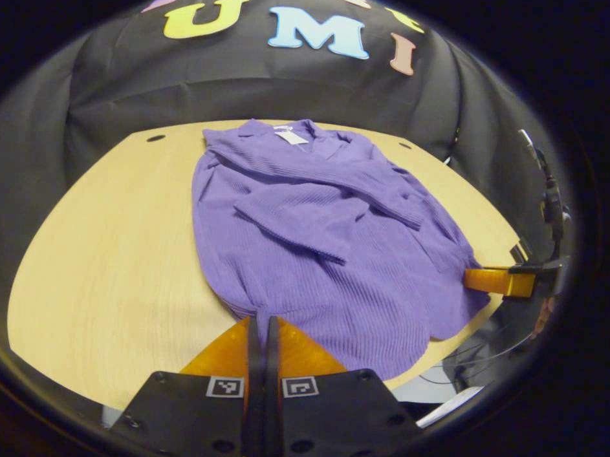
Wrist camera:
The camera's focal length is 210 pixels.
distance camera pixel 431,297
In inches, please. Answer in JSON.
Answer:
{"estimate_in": 7.4}
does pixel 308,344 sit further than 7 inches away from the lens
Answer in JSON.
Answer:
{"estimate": false}
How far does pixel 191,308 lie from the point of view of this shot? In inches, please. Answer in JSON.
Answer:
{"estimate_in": 5.6}
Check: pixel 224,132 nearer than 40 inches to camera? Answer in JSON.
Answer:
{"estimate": true}
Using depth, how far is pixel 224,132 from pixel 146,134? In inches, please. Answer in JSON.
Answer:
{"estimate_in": 13.2}
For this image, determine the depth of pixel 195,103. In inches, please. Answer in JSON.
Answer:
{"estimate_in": 22.0}
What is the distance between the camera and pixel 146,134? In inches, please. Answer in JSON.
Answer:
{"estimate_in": 19.0}
